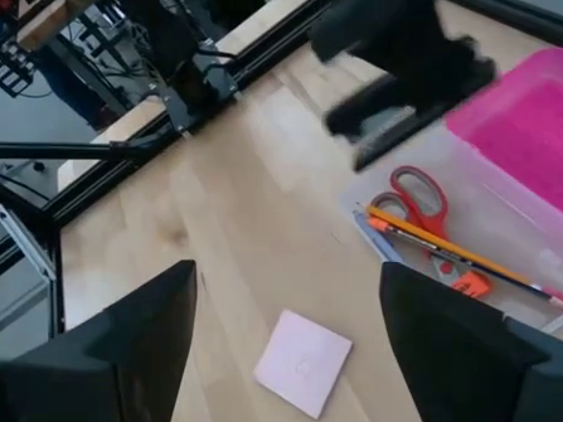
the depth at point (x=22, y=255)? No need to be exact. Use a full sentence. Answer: Along the camera's viewing axis, point (x=22, y=255) is 72 centimeters out.
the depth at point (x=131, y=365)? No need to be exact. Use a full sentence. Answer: Along the camera's viewing axis, point (x=131, y=365) is 6 centimeters out.
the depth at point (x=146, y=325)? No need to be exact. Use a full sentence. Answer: Along the camera's viewing axis, point (x=146, y=325) is 7 centimeters out.
